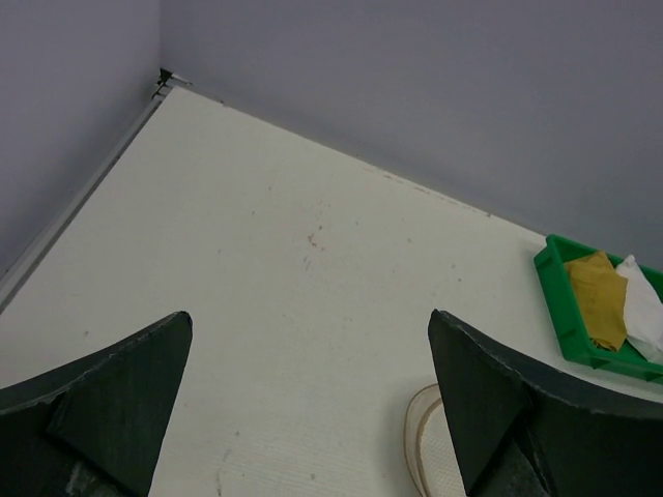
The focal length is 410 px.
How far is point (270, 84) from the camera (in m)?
0.727
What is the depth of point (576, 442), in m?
0.064
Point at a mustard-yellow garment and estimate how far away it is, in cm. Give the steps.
Pixel: (599, 289)
Opposite edges: (590, 256), (621, 346)
Span in pixels = √((621 - 590)² + (346 - 256)²) = 95 px
Real span ≈ 17.2 cm
Depth = focal length × real span / span in pixels = 410 × 17.2 / 95 = 74.2 cm
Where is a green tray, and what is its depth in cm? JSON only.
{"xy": [627, 361], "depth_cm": 64.4}
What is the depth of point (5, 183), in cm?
41.2
